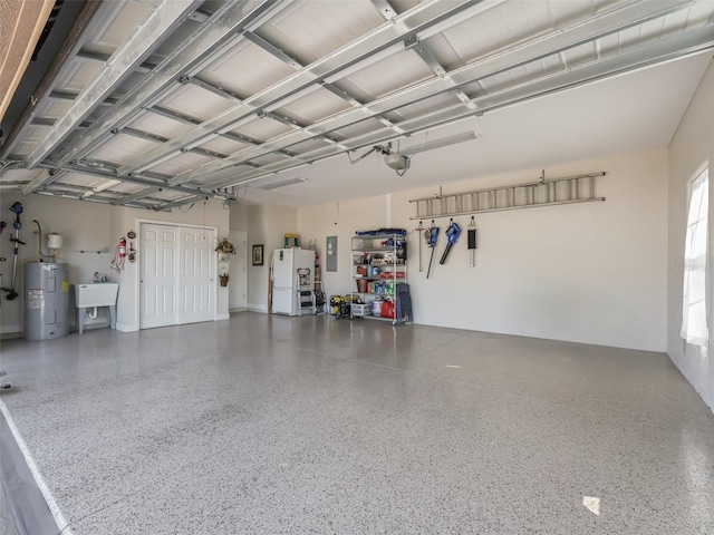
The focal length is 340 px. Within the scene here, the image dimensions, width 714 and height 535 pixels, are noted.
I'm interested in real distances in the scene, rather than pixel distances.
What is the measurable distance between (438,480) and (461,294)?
201 inches

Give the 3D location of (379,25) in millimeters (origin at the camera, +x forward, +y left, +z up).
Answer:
(2051, -136, 1444)

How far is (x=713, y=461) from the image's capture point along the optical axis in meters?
2.21

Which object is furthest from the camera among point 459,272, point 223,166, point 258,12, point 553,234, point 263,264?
point 263,264

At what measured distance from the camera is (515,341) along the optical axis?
18.6 ft

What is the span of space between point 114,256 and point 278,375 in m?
5.06

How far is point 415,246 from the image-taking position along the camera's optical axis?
7492 mm

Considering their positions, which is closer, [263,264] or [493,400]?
[493,400]

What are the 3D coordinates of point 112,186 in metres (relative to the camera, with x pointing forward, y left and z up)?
(5.50, 3.91, 1.29)

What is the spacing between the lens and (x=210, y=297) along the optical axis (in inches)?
305

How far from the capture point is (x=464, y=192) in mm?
6676

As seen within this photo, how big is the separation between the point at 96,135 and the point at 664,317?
7.32m

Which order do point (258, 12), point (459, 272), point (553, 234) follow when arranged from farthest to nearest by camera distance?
point (459, 272) > point (553, 234) > point (258, 12)

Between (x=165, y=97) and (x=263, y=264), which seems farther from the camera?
(x=263, y=264)

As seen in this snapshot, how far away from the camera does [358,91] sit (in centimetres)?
278

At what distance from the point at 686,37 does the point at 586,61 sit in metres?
0.52

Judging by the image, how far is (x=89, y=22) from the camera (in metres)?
1.91

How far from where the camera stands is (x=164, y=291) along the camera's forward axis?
7.00 meters

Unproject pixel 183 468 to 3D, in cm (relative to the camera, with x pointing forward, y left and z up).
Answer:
(212, 107, -124)

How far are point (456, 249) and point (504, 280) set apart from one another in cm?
110

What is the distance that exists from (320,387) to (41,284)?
539 centimetres

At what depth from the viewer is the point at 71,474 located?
2059 mm

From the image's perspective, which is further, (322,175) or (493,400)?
(322,175)
